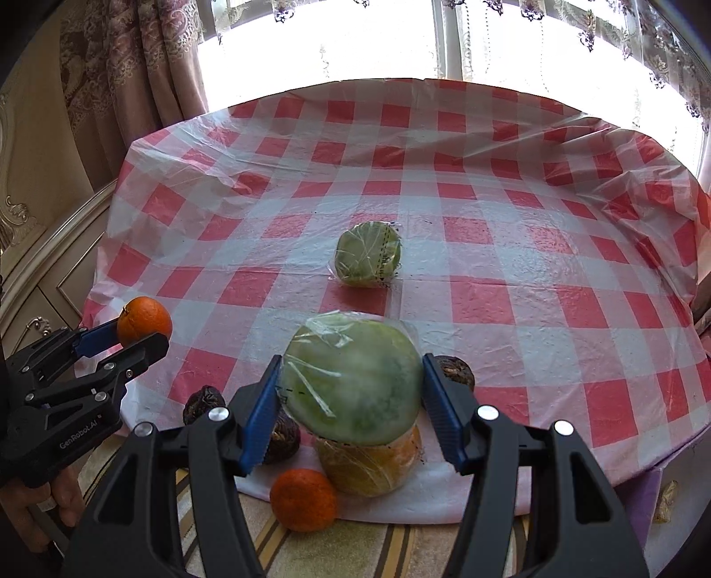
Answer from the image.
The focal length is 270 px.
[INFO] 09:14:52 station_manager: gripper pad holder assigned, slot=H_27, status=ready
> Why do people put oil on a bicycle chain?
Oil reduces friction and helps protect the chain from wear and rust.
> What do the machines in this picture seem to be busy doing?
They seem to be picking up pieces of produce from a table with grippers.
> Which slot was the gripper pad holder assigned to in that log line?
It was assigned to slot H_27.
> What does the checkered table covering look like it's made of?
It looks like thin, shiny plastic.
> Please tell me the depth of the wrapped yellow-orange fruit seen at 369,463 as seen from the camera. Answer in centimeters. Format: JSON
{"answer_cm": 12.0}
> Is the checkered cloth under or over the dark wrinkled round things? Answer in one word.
Under
